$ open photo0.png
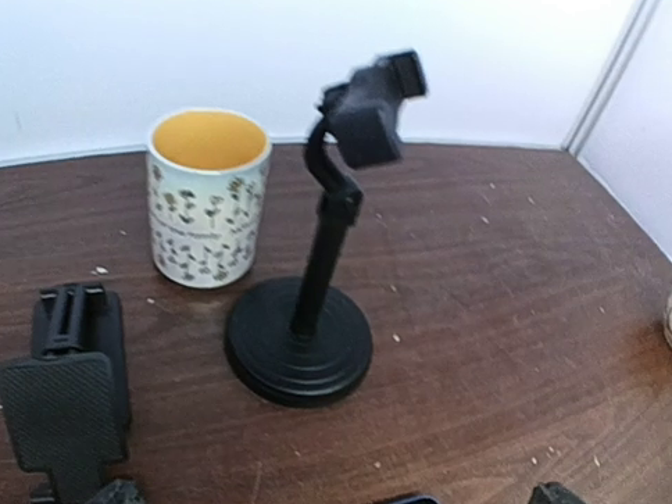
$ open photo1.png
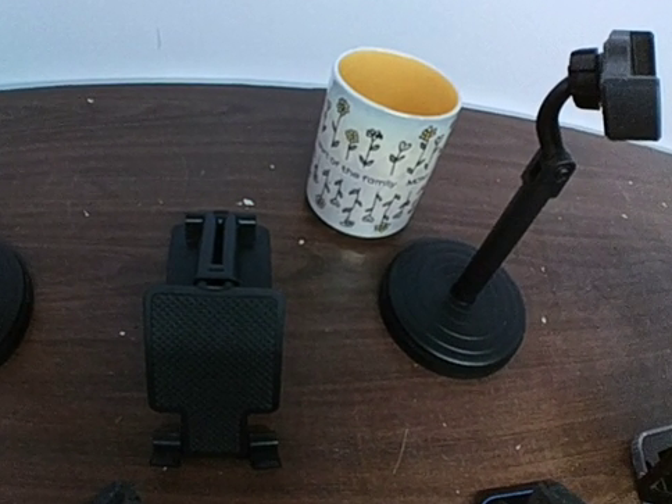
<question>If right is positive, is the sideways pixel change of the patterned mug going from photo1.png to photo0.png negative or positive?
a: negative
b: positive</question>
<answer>a: negative</answer>
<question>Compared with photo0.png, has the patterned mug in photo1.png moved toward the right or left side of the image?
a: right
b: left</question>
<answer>a: right</answer>
